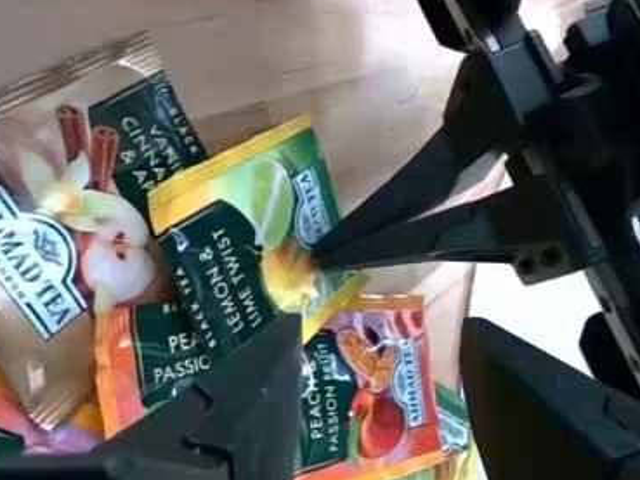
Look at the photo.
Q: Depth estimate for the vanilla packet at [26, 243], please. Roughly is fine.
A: 123 millimetres
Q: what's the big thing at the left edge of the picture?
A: it's an ahmad tea packet with vanilla, cinnamon and apple pictured on it.
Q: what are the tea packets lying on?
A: they're lying on a light wooden surface.
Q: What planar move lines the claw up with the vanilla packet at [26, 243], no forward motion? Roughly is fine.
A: Left: 80 millimetres and up: 14 millimetres
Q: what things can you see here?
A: tea packets, black gripper parts, a wooden surface
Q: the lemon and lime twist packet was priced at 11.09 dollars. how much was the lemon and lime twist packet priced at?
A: 11.09 dollars
